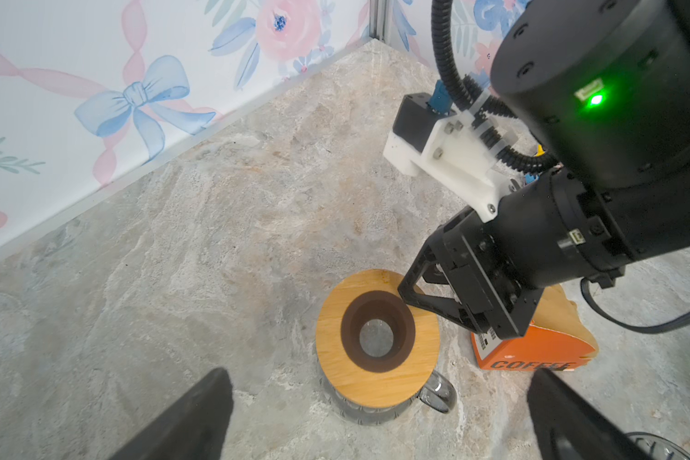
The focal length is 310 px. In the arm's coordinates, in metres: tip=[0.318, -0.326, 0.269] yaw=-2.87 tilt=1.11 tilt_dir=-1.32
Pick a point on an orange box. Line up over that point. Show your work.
Orange box: at (557, 345)
Where the gripper would land: (366, 433)
Offset right in the picture ≈ 0.172 m
Offset up in the picture ≈ 0.058 m
Picture right, in the arm's axes = (cos(yaw), sin(yaw)) = (cos(-2.87), sin(-2.87)) = (-0.963, -0.268)
Picture up, in the arm's axes = (-sin(yaw), cos(yaw)) = (0.268, -0.963)
Move = offset right × picture right + offset up × picture up = 0.172 × (-0.963, -0.268) + 0.058 × (0.268, -0.963) = (-0.150, -0.102) m
Goal = tip + move = (0.318, -0.326) + (-0.150, -0.102) = (0.168, -0.428) m
Distance to move = √((-0.150)² + (-0.102)²) = 0.181 m
Lined up to begin with (within 0.02 m)? 0.181 ≥ 0.02, so no
